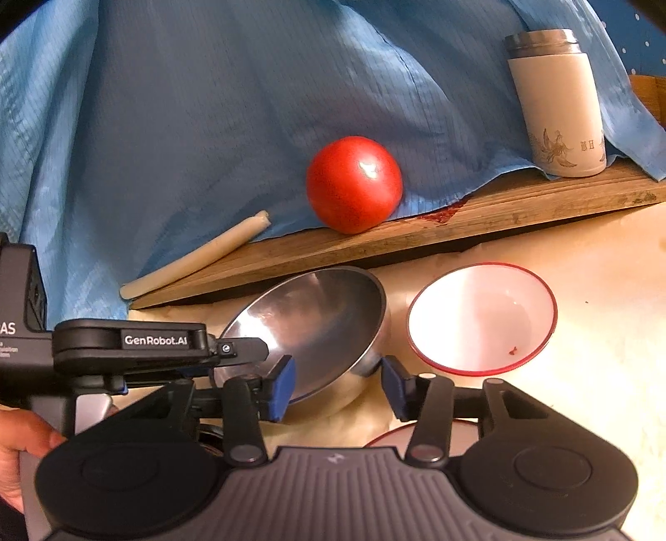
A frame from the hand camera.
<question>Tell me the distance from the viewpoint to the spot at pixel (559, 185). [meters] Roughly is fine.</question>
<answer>0.17 m.</answer>
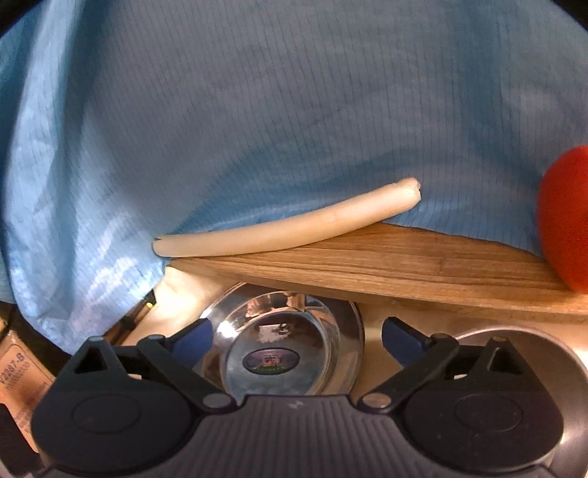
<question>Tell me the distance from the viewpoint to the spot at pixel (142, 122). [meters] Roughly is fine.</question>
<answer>0.17 m.</answer>
